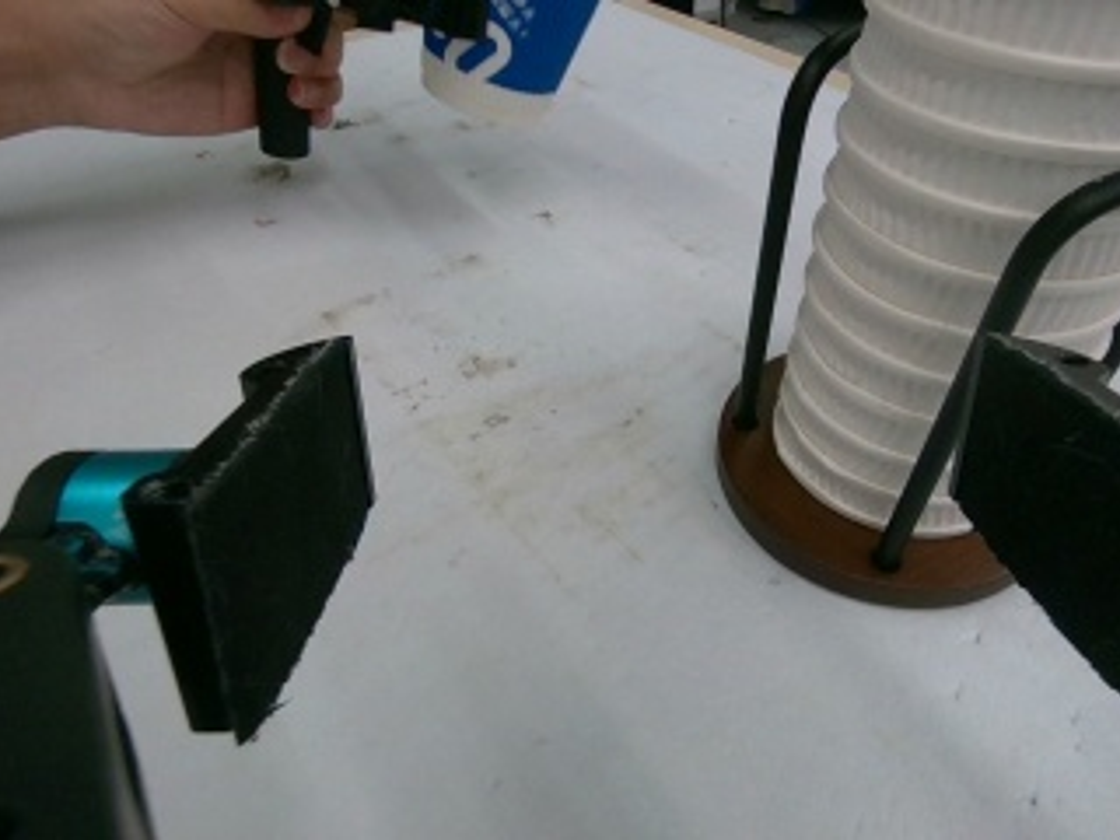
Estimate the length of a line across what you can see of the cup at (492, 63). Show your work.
True size: about 6.4 cm
Edges: (421, 63), (568, 63)
Apparent size = 568 - 421 = 147 px
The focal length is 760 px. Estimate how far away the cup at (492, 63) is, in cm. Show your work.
Distance from the camera = focal length * true size / apparent size = 760 * 6.4 / 147 = 33.1 cm
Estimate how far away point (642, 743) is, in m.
0.188
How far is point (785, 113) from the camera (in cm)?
18.5
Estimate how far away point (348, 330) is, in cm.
30.8
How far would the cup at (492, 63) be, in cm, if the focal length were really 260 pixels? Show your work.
Distance from the camera = focal length * true size / apparent size = 260 * 6.4 / 147 = 11.3 cm
